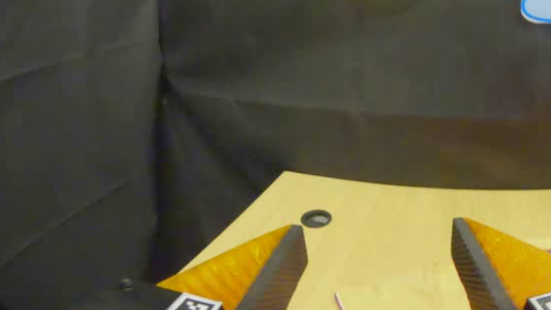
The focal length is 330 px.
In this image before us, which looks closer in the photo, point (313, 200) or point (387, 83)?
point (387, 83)

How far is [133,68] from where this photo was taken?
0.875 m

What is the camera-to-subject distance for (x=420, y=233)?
1.698ft

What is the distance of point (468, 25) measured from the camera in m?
0.428

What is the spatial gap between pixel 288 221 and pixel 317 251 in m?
0.105

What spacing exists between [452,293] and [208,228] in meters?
0.919

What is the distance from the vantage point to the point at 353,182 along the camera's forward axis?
0.704 meters

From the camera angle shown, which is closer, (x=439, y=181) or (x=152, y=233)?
(x=439, y=181)

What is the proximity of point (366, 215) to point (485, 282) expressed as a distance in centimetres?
52.2

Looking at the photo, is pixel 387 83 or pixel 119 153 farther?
pixel 119 153

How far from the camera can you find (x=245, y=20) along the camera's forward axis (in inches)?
26.55

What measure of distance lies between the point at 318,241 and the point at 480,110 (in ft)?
1.309

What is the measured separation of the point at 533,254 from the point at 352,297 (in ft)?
1.267

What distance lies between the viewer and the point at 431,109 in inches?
21.06

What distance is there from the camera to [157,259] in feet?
3.440

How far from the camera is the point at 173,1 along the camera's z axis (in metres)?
0.789

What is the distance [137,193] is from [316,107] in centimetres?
67.2

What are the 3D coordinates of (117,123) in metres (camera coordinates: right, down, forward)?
(-0.476, -0.071, 0.876)

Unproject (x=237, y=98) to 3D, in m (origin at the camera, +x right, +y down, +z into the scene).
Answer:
(-0.096, -0.151, 0.775)

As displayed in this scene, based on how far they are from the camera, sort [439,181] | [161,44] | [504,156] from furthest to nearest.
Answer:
1. [161,44]
2. [439,181]
3. [504,156]

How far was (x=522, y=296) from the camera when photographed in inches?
2.89

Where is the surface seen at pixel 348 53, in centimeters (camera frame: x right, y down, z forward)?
(13.4, -21.7, 56.9)

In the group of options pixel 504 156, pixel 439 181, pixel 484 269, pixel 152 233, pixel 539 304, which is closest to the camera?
pixel 539 304
